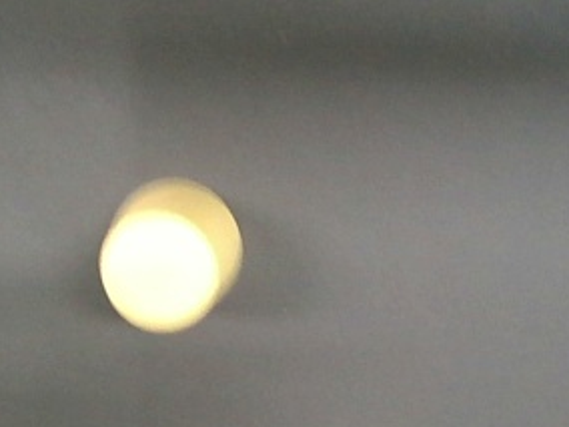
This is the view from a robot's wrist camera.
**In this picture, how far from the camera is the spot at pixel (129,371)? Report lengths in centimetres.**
47.3 cm

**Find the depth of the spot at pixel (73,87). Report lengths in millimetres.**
455 mm

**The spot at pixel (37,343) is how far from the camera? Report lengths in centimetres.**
46.9 cm

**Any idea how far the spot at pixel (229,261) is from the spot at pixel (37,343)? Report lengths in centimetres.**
13.9 cm

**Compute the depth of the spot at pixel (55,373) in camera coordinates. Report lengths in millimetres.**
471 mm

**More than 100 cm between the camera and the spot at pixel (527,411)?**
no

